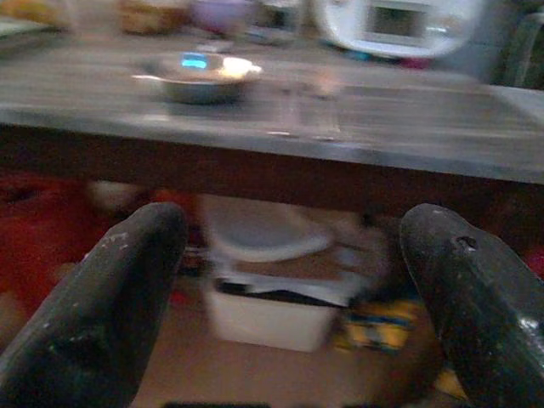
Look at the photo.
> Can you tell if the spot at pixel (518, 197) is closer to the camera than the spot at pixel (340, 376)?
yes
> Measured from the camera, is the spot at pixel (398, 51) farther than the spot at pixel (443, 133)?
yes
> Give the depth of the spot at pixel (342, 294) relative to the camera. Report lengths in cm.
74.4
